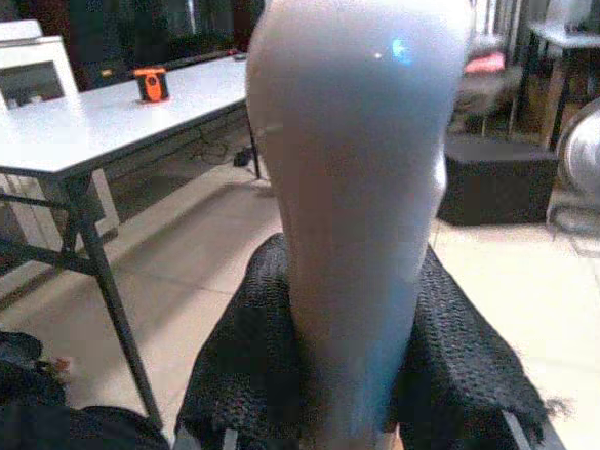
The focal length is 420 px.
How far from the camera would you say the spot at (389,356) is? 6.1 cm
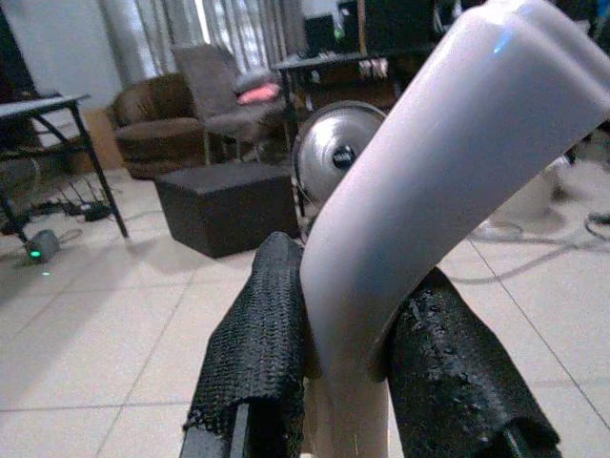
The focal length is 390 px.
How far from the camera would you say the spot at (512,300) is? 105.8 cm
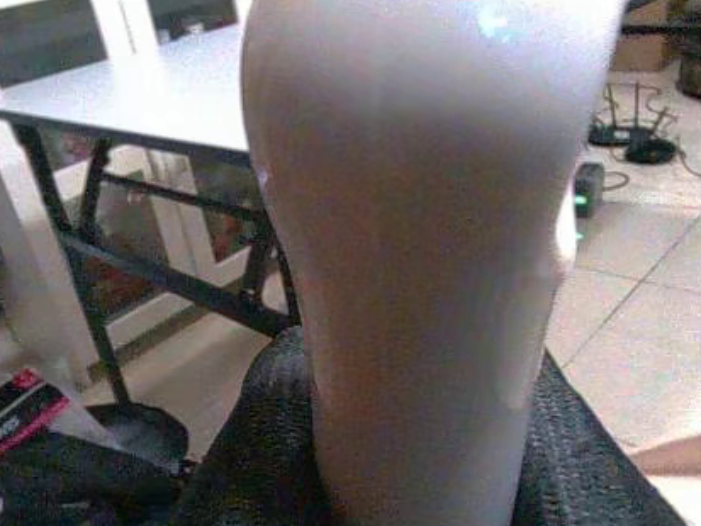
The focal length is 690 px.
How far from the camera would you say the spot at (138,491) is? 85.6 cm
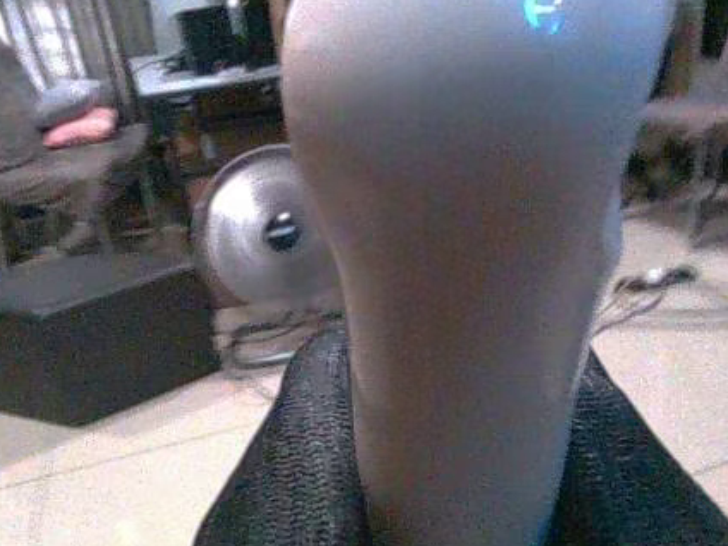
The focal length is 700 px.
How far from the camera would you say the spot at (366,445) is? 6.1 cm
